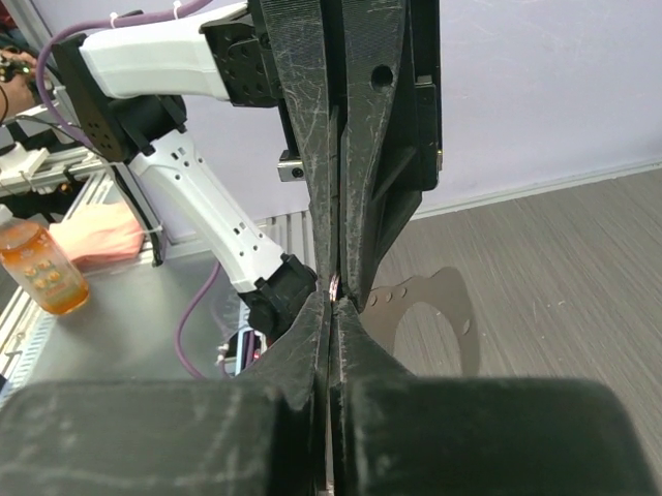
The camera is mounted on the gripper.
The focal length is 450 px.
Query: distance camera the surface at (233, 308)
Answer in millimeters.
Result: Its depth is about 721 mm.
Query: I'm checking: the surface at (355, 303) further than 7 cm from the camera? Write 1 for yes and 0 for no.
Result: 1
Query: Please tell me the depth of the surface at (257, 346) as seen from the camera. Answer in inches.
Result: Looks like 25.9 in.
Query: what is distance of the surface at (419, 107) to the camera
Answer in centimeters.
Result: 18.6 cm, roughly.
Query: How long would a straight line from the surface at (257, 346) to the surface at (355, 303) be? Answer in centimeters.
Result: I'd say 53.8 cm.
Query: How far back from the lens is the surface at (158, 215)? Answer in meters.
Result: Close to 0.837 m.
